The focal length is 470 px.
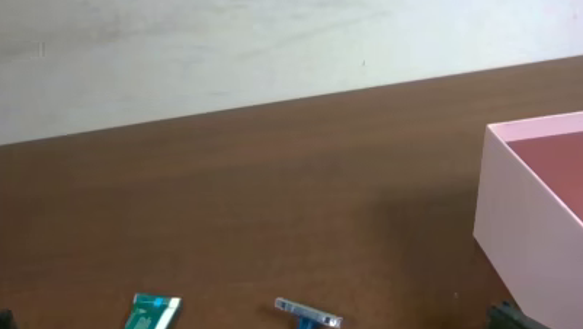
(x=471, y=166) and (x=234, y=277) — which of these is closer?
(x=234, y=277)

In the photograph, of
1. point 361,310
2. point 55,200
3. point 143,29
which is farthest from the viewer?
point 143,29

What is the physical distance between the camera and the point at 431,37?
1.986 feet

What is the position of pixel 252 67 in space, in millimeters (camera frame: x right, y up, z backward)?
(-51, 123, -600)

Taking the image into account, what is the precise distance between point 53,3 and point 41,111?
14.3cm

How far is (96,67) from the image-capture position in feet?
1.893

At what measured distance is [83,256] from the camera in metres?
0.390

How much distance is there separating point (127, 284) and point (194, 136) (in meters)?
0.246

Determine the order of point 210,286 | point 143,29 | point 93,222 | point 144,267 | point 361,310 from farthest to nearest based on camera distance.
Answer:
point 143,29 > point 93,222 > point 144,267 > point 210,286 > point 361,310

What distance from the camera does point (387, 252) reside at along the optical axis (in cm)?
35.9

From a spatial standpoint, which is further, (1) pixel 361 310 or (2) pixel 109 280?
(2) pixel 109 280

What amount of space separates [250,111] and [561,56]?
0.409m

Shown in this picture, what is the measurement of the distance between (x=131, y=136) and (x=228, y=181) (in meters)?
0.193

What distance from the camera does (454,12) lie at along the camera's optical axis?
593 mm

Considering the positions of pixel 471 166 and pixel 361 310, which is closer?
pixel 361 310

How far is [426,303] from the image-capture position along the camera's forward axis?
314 mm

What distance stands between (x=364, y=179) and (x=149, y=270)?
8.20 inches

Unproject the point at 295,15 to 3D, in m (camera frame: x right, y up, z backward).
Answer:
(0.004, 0.180, -0.574)

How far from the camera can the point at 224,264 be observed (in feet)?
1.198

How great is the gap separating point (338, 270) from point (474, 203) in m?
0.134

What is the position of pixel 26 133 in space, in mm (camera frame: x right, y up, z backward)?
(-358, 42, -609)

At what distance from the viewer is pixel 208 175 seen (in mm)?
485

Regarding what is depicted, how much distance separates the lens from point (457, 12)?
59.3 centimetres
